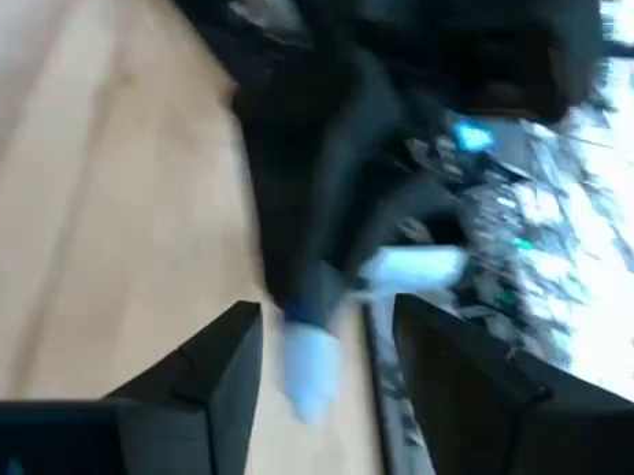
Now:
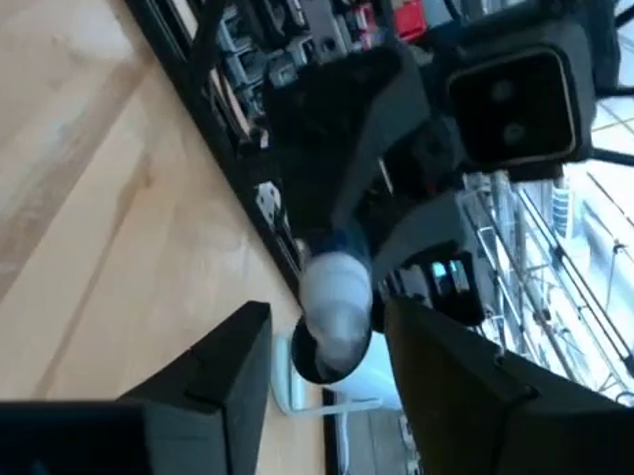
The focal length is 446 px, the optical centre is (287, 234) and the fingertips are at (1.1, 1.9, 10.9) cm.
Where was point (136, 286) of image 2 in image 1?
[130, 198]
